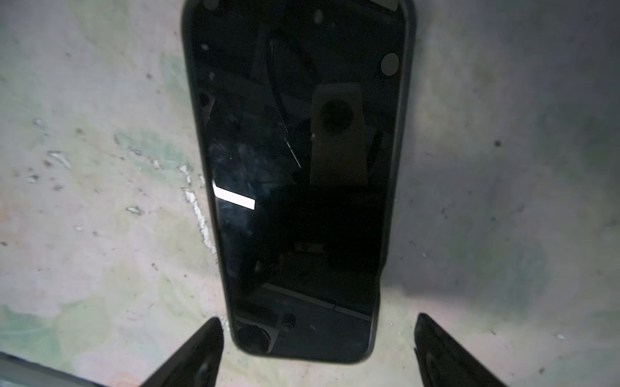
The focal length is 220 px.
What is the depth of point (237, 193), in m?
0.10
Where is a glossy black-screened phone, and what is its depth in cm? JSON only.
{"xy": [298, 70], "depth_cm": 8.0}
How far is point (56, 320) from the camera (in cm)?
13.4
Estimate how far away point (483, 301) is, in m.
0.11
